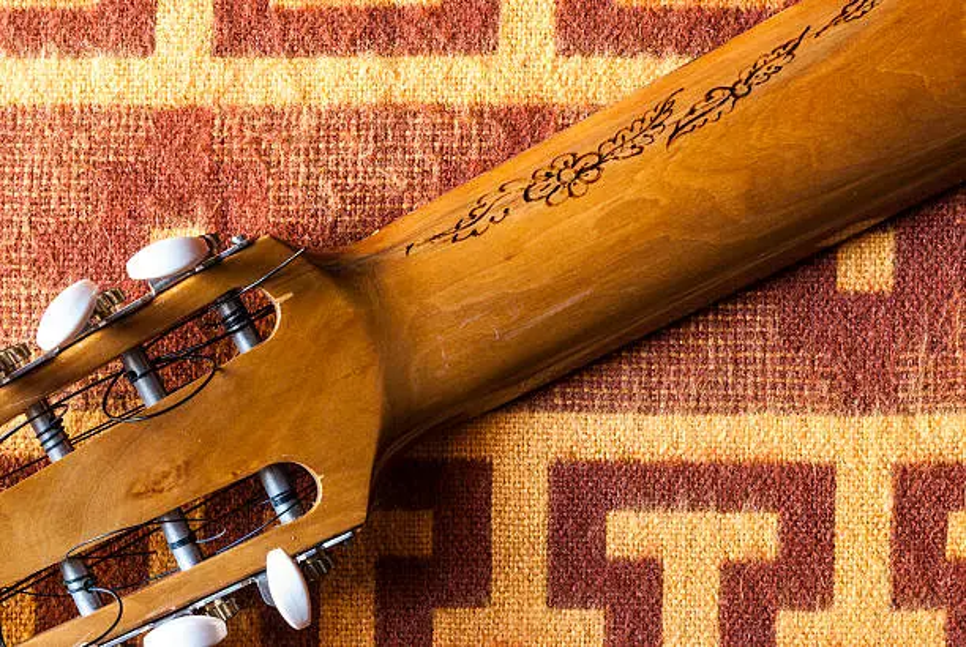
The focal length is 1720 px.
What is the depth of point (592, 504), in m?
0.557
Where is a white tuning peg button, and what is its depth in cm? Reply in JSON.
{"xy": [168, 258], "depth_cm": 49.7}
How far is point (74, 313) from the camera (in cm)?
49.6
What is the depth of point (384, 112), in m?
0.560
